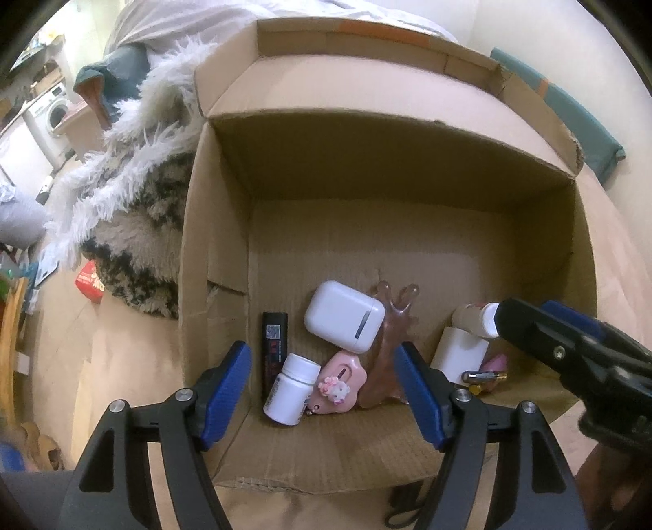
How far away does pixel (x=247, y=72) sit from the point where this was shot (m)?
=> ~0.14 m.
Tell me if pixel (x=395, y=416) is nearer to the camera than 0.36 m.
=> Yes.
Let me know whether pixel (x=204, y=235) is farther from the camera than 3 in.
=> Yes.
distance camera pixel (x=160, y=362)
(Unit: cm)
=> ~18 cm.
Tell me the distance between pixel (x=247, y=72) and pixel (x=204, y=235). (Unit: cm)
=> ~14 cm.
